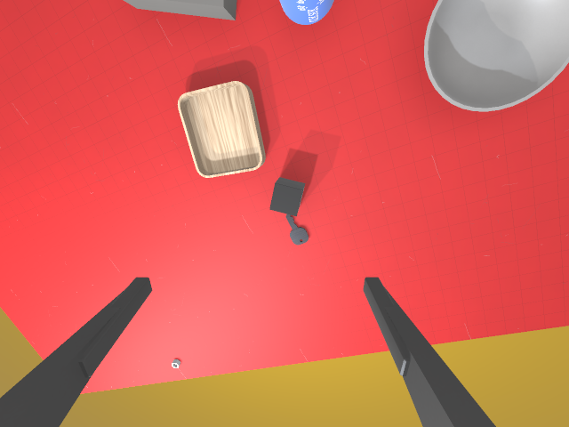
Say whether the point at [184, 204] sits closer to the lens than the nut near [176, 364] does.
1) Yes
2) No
1)
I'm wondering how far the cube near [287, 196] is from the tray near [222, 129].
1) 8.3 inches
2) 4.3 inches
2)
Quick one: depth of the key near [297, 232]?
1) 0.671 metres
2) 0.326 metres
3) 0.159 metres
2)
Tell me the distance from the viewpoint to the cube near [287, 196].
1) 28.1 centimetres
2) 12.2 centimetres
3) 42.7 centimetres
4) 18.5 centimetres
1)
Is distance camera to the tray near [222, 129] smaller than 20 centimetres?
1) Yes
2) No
2)
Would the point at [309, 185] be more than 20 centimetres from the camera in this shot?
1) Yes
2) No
1)
